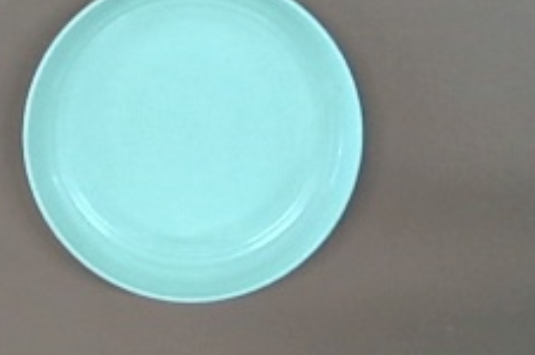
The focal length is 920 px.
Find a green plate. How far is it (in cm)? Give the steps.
Position in the image: (190, 138)
Edges: (22, 136), (363, 136)
Span in pixels = 363 − 22 = 341 px
Physical span ≈ 19.9 cm
Depth = focal length × physical span / span in pixels = 920 × 19.9 / 341 = 53.7 cm
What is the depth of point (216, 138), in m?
0.56
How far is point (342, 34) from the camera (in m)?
0.54
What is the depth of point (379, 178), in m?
0.56
